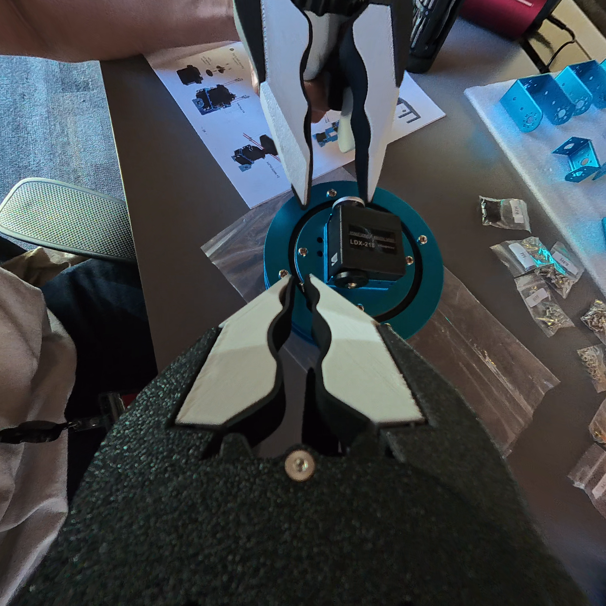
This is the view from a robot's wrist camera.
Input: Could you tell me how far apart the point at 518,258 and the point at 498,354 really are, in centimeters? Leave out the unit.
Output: 10.7
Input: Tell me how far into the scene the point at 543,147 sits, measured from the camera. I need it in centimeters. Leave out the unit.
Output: 32.3
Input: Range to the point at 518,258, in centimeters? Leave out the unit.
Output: 26.5
